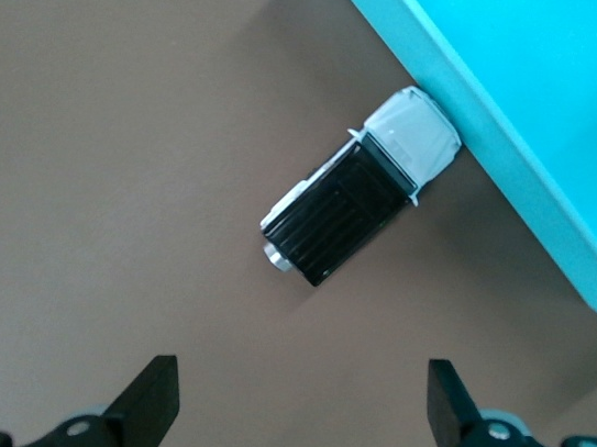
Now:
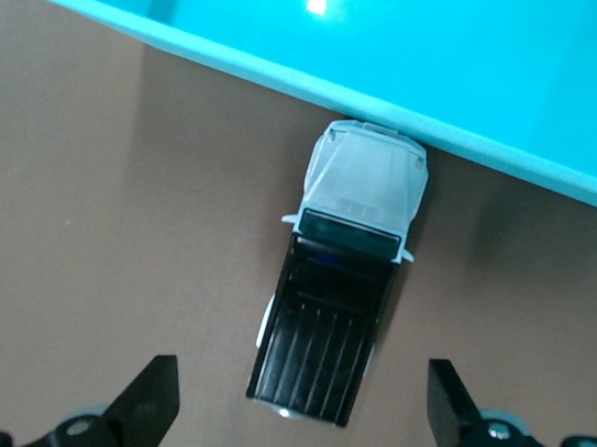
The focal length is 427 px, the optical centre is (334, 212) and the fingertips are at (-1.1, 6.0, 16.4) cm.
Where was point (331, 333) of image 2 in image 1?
[344, 219]
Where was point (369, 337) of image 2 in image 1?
[366, 236]
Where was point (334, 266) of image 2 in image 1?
[372, 177]
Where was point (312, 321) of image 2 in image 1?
[337, 205]
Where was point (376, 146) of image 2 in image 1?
[435, 119]
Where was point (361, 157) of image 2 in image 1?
[421, 120]
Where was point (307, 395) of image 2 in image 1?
[304, 252]
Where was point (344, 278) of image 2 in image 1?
[371, 189]
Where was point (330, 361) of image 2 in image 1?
[332, 237]
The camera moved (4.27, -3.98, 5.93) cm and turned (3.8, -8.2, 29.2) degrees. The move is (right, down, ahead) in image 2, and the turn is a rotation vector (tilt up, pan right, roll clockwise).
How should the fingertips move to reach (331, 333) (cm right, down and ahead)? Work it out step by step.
Same point in image 1: (344, 219)
Lens distortion: small
Corrected for the turn = (344, 219) rotated by (-3.8, 8.2, -29.2) degrees = (413, 225)
Parallax in y = 225 - 333 = -108 px
Pixels from centre = 225 - 212 = 13 px
Depth = (focal length * move down - pixels from centre * move ahead) / parallax = (427 * (-3.98) - 13 * 5.93) / (-108) = (-1699.46 - 77.09) / (-108) = -1776.55 / (-108) = 16.4 cm
Right of the camera = (x - centre x) * depth / focal length = (331 - 334) * 16.4 / 427 = -0.1 cm
Down from the camera = (y - centre y) * depth / focal length = (333 - 212) * 16.4 / 427 = 4.6 cm
Offset = (right, down, depth) - fingertips = (-0.1, 4.6, 16.4) - (-1.1, 6.0, 16.4) = (1.0, -1.4, 0.0) cm
Between the fingers? maybe
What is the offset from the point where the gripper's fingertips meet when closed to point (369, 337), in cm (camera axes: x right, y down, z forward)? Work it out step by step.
Same point in image 1: (366, 236)
Lens distortion: small
Corrected for the turn = (366, 236) rotated by (-3.8, 8.2, -29.2) degrees = (441, 229)
Parallax in y = 229 - 337 = -108 px
Pixels from centre = 229 - 212 = 17 px
Depth = (focal length * move down - pixels from centre * move ahead) / parallax = (427 * (-3.98) - 17 * 5.93) / (-108) = (-1699.46 - 100.81) / (-108) = -1800.27 / (-108) = 16.7 cm
Right of the camera = (x - centre x) * depth / focal length = (369 - 334) * 16.7 / 427 = 1.4 cm
Down from the camera = (y - centre y) * depth / focal length = (337 - 212) * 16.7 / 427 = 4.9 cm
Offset = (right, down, depth) - fingertips = (1.4, 4.9, 16.7) - (-1.1, 6.0, 16.4) = (2.5, -1.1, 0.3) cm
Between the fingers? maybe
